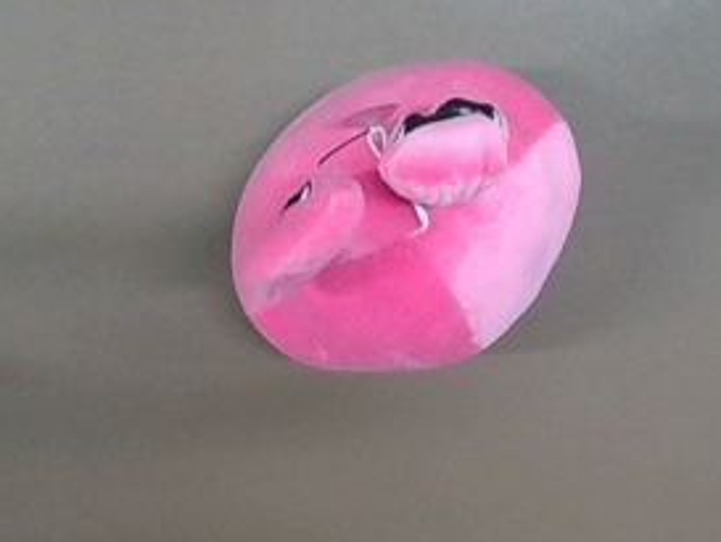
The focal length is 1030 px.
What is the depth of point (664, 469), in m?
0.629
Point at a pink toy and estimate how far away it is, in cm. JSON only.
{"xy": [405, 218], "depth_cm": 43.9}
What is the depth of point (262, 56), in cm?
58.2
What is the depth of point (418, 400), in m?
0.627
